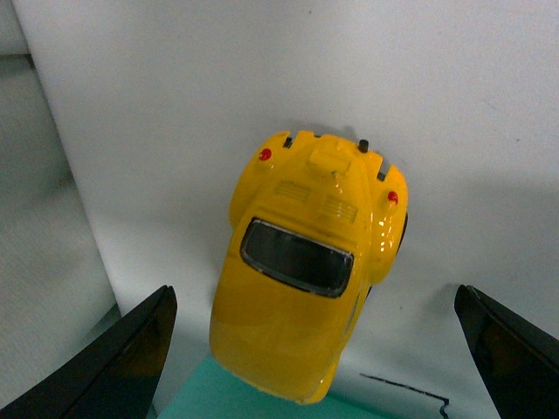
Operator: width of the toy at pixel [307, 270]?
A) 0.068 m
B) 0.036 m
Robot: B) 0.036 m
